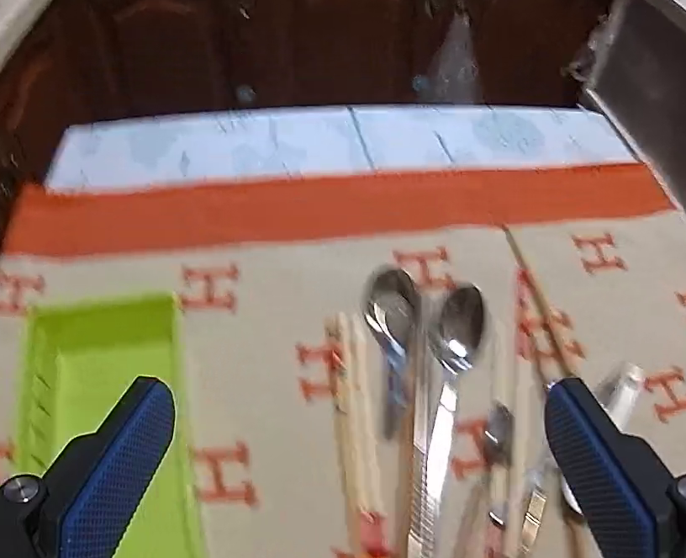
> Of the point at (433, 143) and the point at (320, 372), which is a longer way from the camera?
The point at (433, 143).
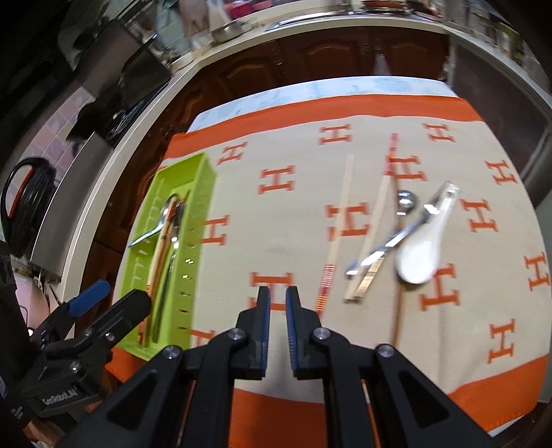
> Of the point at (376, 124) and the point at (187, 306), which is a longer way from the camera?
The point at (376, 124).
